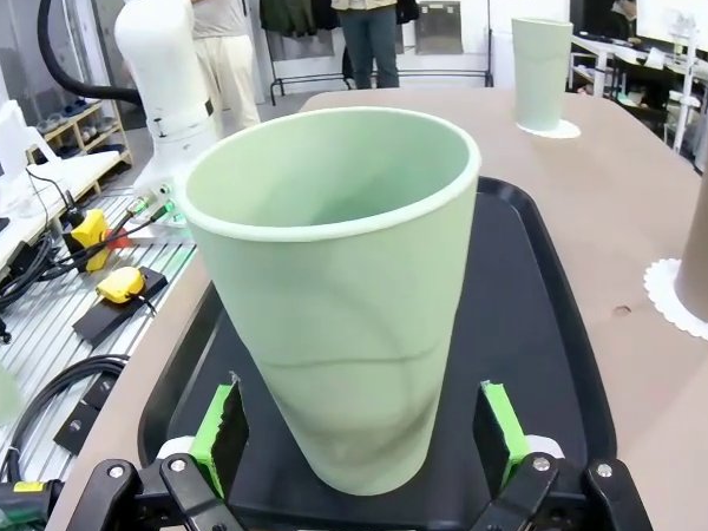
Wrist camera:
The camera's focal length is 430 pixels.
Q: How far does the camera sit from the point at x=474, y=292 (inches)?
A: 11.8 in
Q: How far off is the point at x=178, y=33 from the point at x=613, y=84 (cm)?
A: 276.6 cm
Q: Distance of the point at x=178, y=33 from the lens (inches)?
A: 20.9 in
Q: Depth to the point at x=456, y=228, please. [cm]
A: 10.1 cm
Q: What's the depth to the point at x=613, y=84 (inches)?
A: 89.9 in
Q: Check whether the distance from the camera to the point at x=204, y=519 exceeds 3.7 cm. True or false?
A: True
